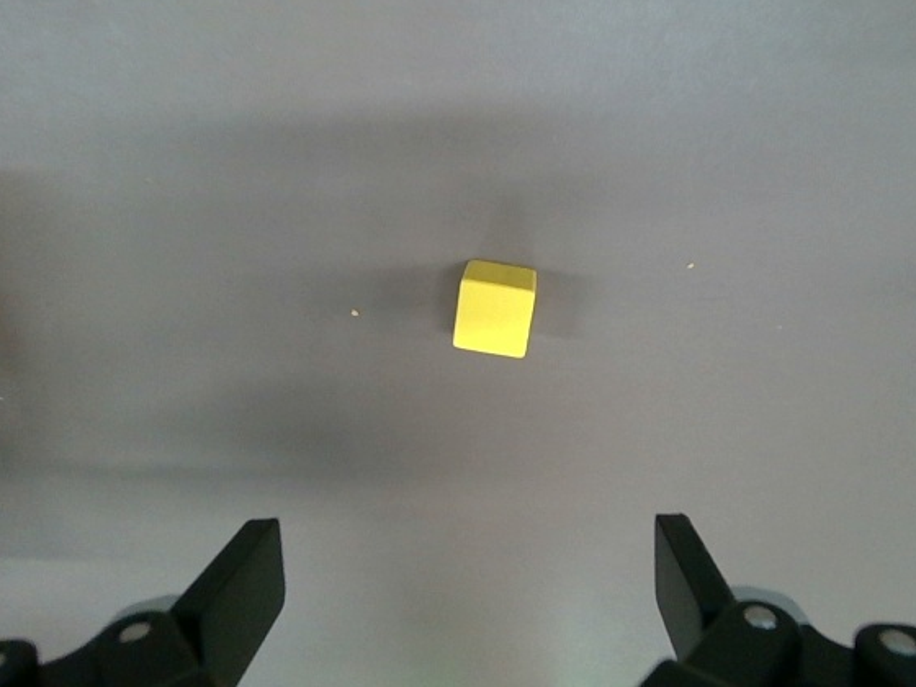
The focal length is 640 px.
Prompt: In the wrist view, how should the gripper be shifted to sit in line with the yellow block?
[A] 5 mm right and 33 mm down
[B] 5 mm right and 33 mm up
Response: B

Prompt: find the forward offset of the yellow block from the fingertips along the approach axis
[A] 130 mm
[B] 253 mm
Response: B

